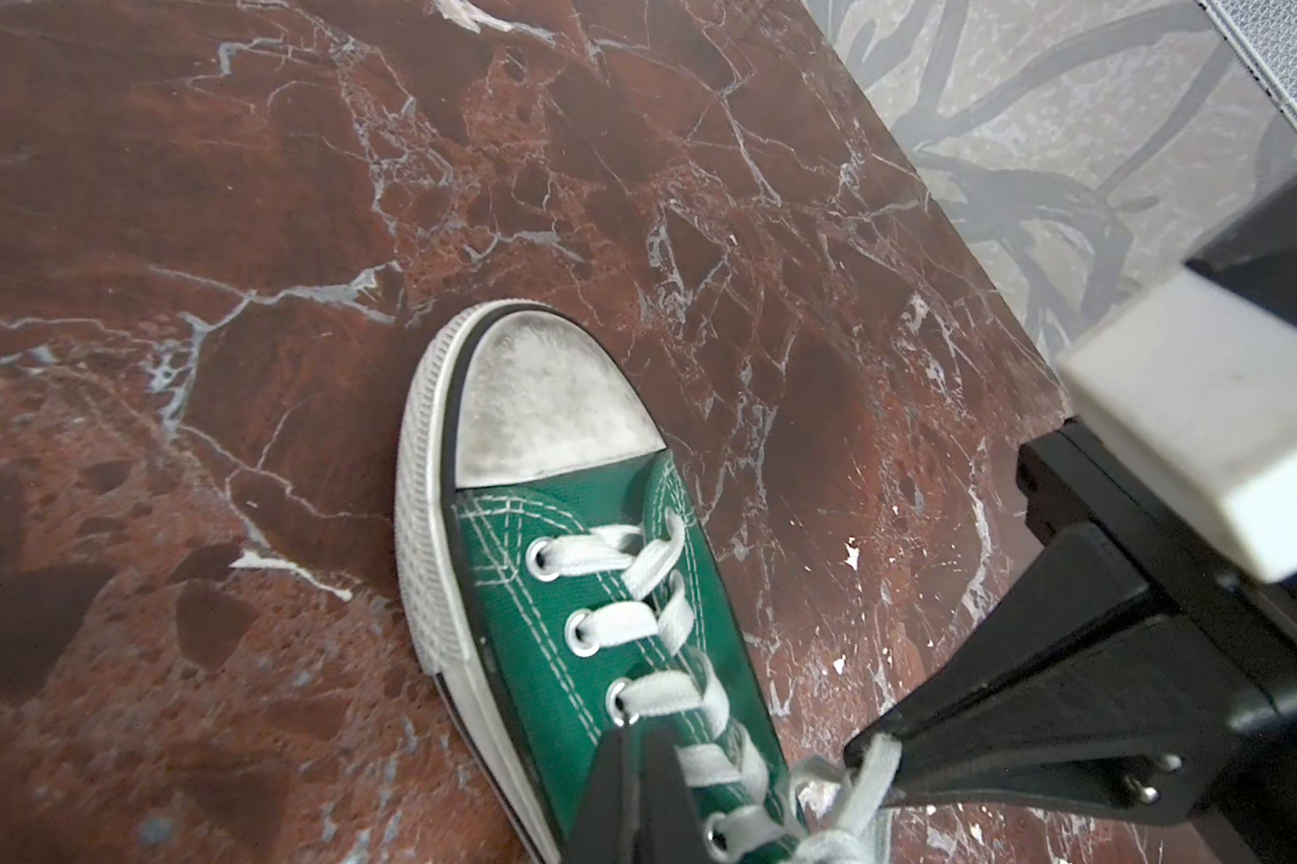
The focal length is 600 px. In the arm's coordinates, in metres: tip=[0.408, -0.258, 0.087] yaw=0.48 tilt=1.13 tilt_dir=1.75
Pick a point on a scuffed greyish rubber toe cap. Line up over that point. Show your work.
Scuffed greyish rubber toe cap: at (548, 408)
Where the gripper would land: (508, 789)
Offset right in the image ≈ -0.006 m, after correcting for the viewing angle (in raw pixels, the point is right of the landing spot)
Offset up in the image ≈ 0.080 m
Image right, in the arm's axes = (cos(yaw), sin(yaw)) = (cos(0.48), sin(0.48)) = (0.887, 0.462)
Image up, in the arm's axes = (-sin(yaw), cos(yaw)) = (-0.462, 0.887)
Move = offset right × image right + offset up × image up = -0.006 × (0.887, 0.462) + 0.080 × (-0.462, 0.887) = (-0.042, 0.068) m
New position = tip + move = (0.408, -0.258) + (-0.042, 0.068) = (0.366, -0.190) m
Length of the move = √((-0.042)² + 0.068²) = 0.080 m
Lined up before moving (within 0.02 m)? 0.080 ≥ 0.02, so no
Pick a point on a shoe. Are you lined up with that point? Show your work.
Shoe: at (572, 622)
Where the gripper would land: (508, 789)
Offset right in the image ≈ 0.005 m
Offset up in the image ≈ 0.030 m
Image right, in the arm's axes = (cos(yaw), sin(yaw)) = (cos(0.48), sin(0.48)) = (0.887, 0.462)
Image up, in the arm's axes = (-sin(yaw), cos(yaw)) = (-0.462, 0.887)
Move = offset right × image right + offset up × image up = 0.005 × (0.887, 0.462) + 0.030 × (-0.462, 0.887) = (-0.009, 0.029) m
New position = tip + move = (0.408, -0.258) + (-0.009, 0.029) = (0.399, -0.229) m
Length of the move = √((-0.009)² + 0.029²) = 0.030 m
Lined up (within 0.02 m)? 0.030 ≥ 0.02, so no
